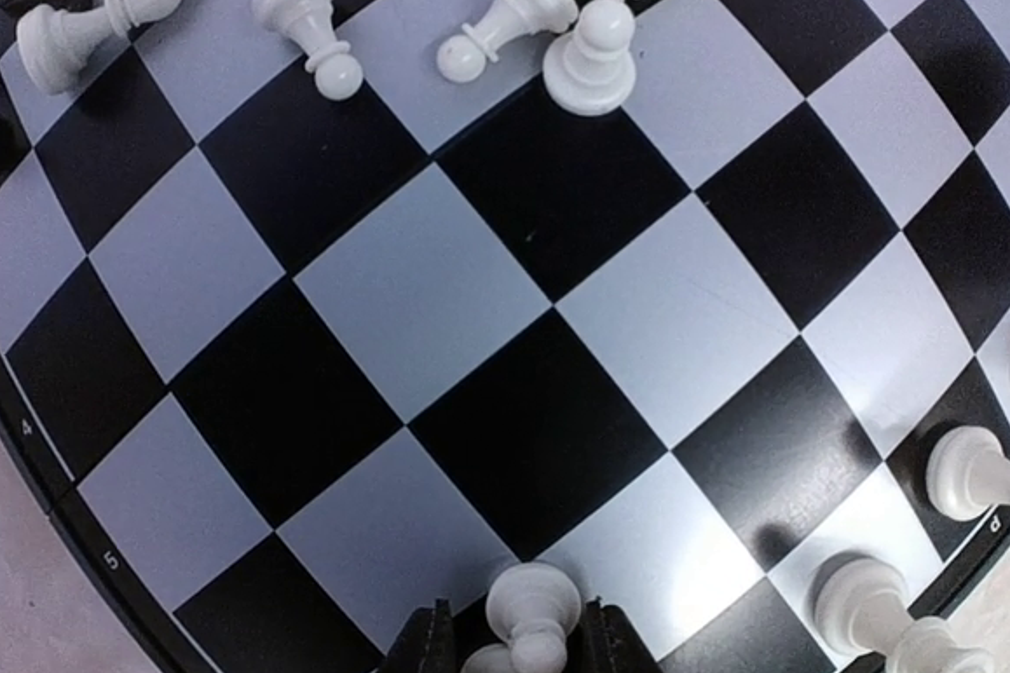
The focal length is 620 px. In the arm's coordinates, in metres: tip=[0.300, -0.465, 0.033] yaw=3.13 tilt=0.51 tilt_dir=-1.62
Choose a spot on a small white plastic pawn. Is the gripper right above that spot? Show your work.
Small white plastic pawn: pixel (534, 607)
Where the gripper would land: (517, 632)
Gap right in the picture ≈ 0.003 m
Gap up in the picture ≈ 0.007 m
Picture right, in the arm's axes = (cos(yaw), sin(yaw)) = (cos(3.13), sin(3.13)) = (-1.000, 0.012)
Picture up, in the arm's axes = (-sin(yaw), cos(yaw)) = (-0.012, -1.000)
Move = gap right × picture right + gap up × picture up = 0.003 × (-1.000, 0.012) + 0.007 × (-0.012, -1.000) = (-0.003, -0.007) m
Target = tip + move = (0.300, -0.465) + (-0.003, -0.007) = (0.297, -0.472) m
Distance to move = √((-0.003)² + (-0.007)²) = 0.008 m
Lined up (within 0.02 m)? 0.008 < 0.02, so yes
